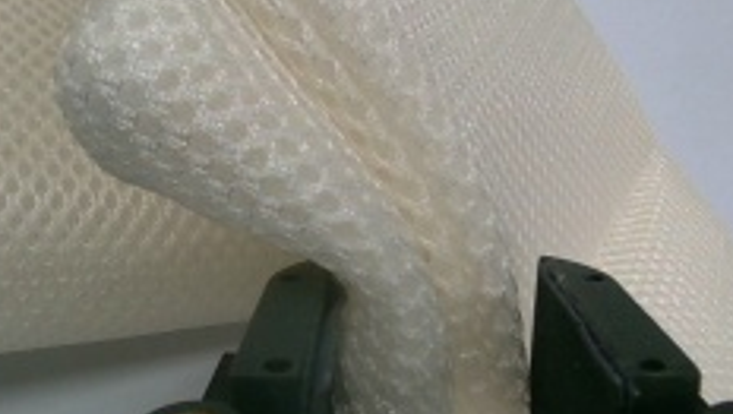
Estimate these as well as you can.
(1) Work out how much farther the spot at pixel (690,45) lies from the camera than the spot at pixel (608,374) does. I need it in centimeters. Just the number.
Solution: 23.3
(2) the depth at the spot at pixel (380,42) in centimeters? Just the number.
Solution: 9.0
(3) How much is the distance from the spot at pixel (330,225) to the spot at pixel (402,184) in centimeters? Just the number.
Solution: 1.2
